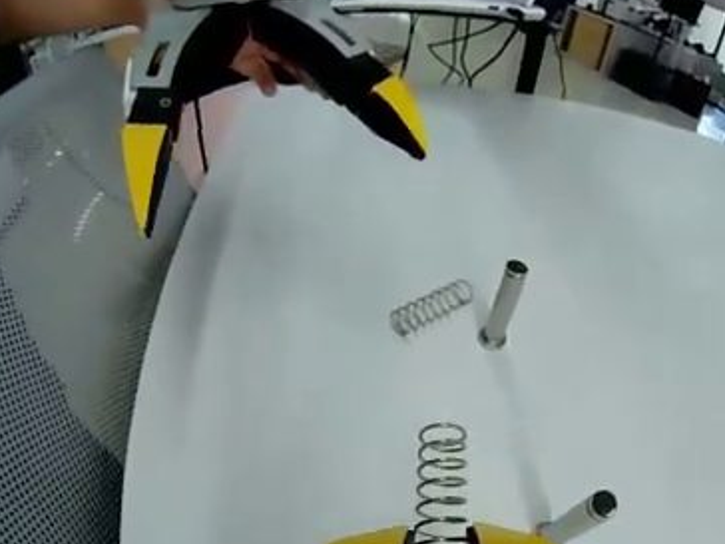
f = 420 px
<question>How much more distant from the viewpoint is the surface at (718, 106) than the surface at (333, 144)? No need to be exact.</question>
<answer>3145 mm</answer>
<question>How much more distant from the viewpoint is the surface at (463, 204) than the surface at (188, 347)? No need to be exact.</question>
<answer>108 mm</answer>
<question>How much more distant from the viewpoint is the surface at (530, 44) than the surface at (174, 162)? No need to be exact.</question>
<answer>273 mm</answer>
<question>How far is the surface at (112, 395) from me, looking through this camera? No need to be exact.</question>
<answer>220 mm</answer>
